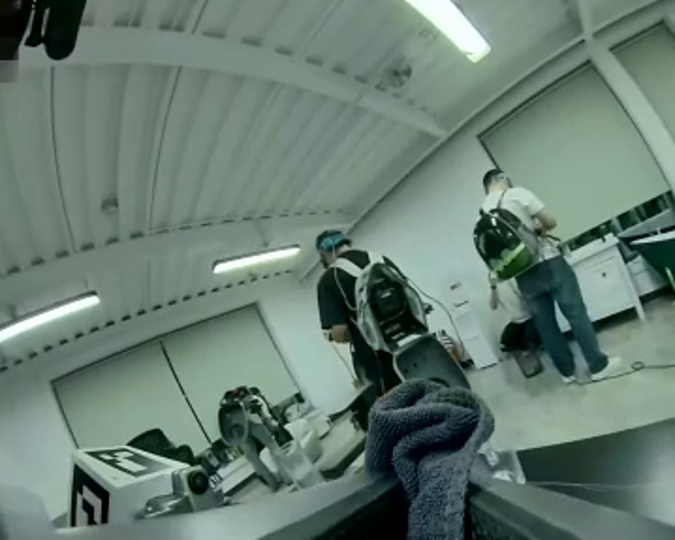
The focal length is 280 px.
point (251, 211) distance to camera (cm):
341
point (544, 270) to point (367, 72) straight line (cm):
208
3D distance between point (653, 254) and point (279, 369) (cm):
530
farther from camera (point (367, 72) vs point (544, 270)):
point (367, 72)
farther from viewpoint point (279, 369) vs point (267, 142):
point (279, 369)
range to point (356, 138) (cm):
300
